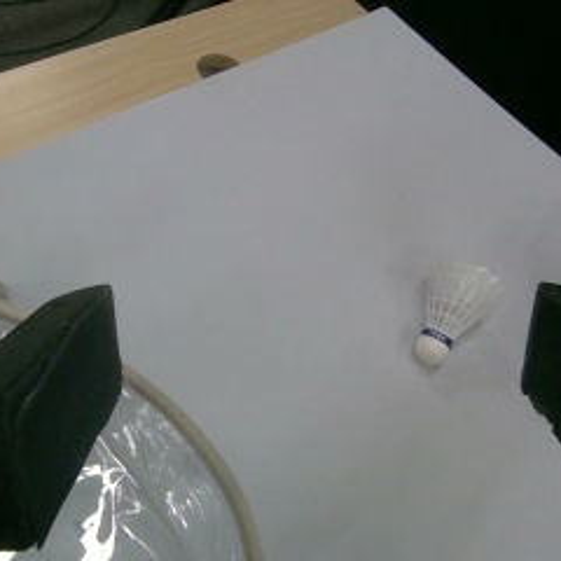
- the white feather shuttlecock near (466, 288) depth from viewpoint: 38 cm
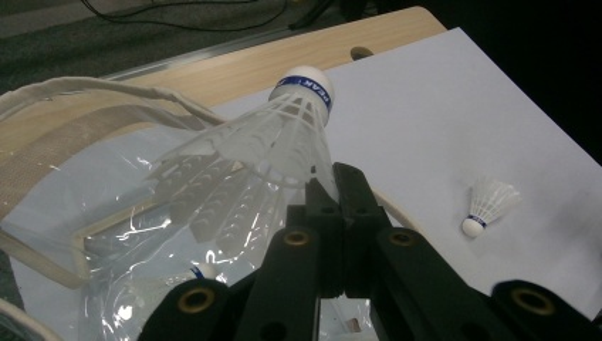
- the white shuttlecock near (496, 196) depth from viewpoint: 40 cm
